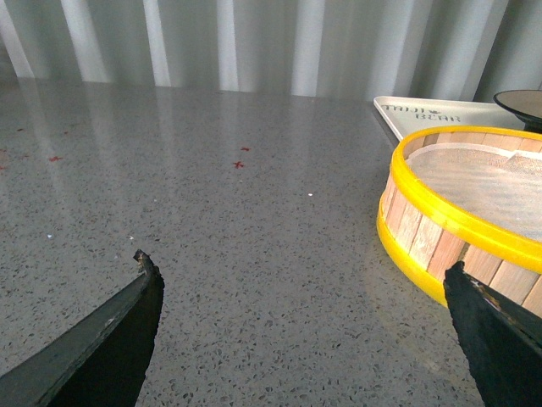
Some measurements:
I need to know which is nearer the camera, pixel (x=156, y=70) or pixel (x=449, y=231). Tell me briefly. Pixel (x=449, y=231).
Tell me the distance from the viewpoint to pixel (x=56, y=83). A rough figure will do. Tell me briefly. Its depth is about 70 cm.
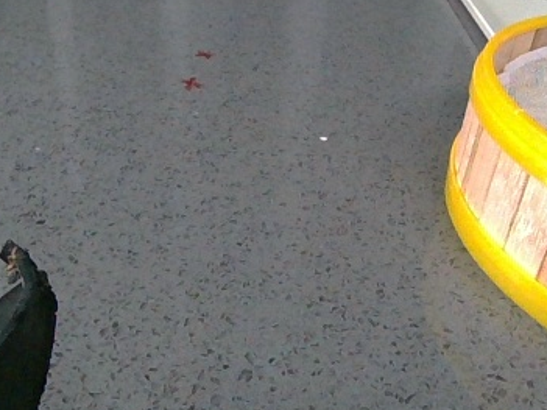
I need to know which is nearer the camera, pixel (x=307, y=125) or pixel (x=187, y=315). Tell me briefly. Pixel (x=187, y=315).
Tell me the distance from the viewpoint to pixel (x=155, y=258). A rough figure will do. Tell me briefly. Its depth is about 26 cm.
